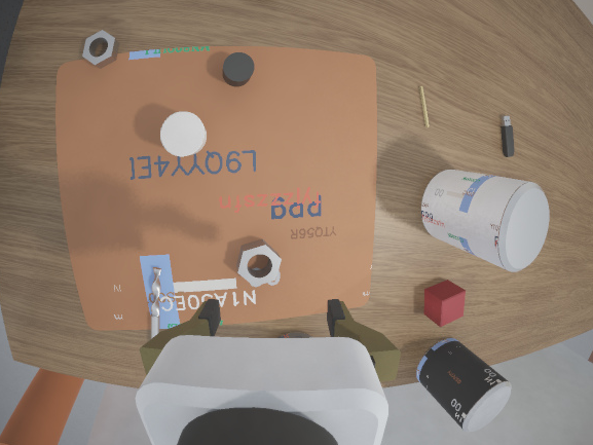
Prompt: Estimate, in the real 3D scene, the distance from the cylinder at 183,134 to the cube at 444,302. Give it in centimeters. Reply in plain English.
Response: Straight-line distance, the cylinder at 183,134 to the cube at 444,302: 28.5 cm.

Prompt: Please identify which of the cap at 237,69 and the nut at 260,273 is nearest the camera. Answer in a sentence.
Response: Looking at the cap at 237,69 and the nut at 260,273, the camera sits closer to the cap.

Prompt: What distance is the cylinder at 183,134 from the camera at? Give it in centimeters. Answer in a sentence.
Response: Measured from the camera, the cylinder at 183,134 is 18.7 cm away.

Prompt: Answer this for the image: the can at 487,216 closer to the camera than the surface at 498,371?
Response: yes

Prompt: distance from the surface at 172,149 to the can at 487,216? Give it in centimeters. Answer in a sentence.
Response: The direct distance between the surface at 172,149 and the can at 487,216 works out to 23.0 cm.

Prompt: The surface at 455,118 or the surface at 172,149, which one's closer? Answer in a sentence.
Response: Out of the surface at 172,149 and the surface at 455,118, closest to the camera is the surface at 172,149.

Prompt: Estimate the camera's range to the cube at 444,302. Give it in centimeters. Answer in a sentence.
Response: The cube at 444,302 appears at a camera distance of 29.2 cm.

